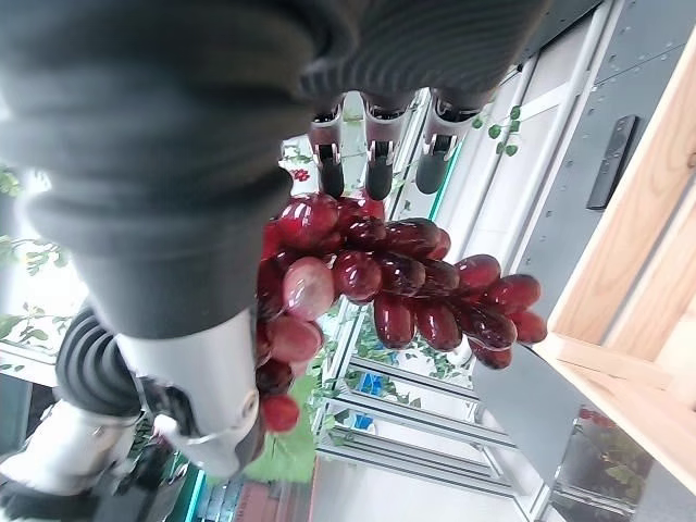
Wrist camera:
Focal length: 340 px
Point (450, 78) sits 3.2 in from the camera.
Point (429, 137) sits 5.6 in from the camera.
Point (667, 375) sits 14.0 in from the camera.
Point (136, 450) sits 9.2 in from the camera.
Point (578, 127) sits 26.2 in from the camera.
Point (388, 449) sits 40.5 in from the camera.
